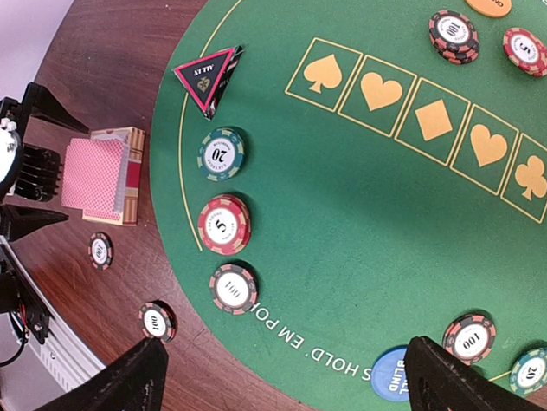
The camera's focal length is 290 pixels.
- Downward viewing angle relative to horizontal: 72 degrees
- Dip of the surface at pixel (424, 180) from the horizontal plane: 0 degrees
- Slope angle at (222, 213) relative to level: 1 degree
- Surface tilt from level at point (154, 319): 2 degrees
